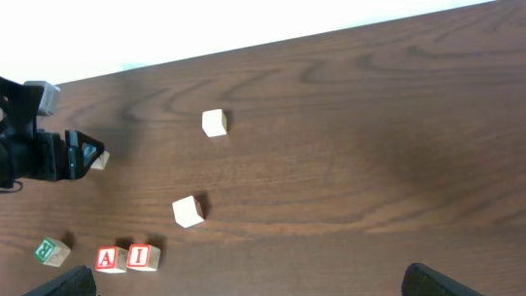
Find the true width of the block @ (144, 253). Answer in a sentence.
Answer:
The real width of the block @ (144, 253) is roughly 3.9cm.
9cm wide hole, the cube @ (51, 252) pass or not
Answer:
Yep
